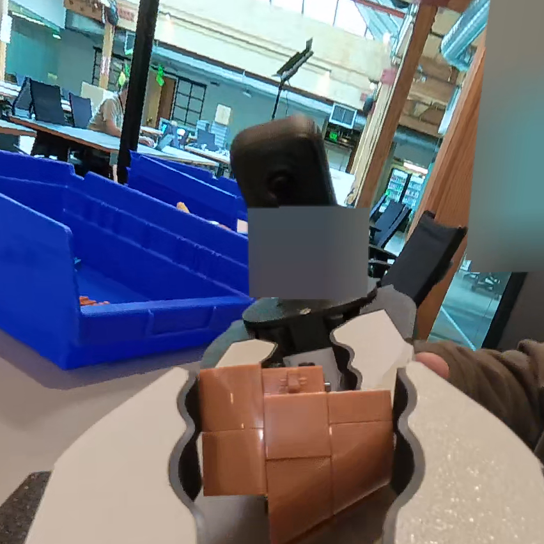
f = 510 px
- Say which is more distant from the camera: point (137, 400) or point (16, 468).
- Point (16, 468)
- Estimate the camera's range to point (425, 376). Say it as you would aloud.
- Twelve centimetres
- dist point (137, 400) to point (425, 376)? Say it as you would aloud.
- Six centimetres
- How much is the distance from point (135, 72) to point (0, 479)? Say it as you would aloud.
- One hundred fifty-four centimetres
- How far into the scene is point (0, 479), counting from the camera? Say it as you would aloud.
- Twenty-four centimetres
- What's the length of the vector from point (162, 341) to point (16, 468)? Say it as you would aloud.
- Nineteen centimetres
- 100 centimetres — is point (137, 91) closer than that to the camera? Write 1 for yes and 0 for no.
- 0
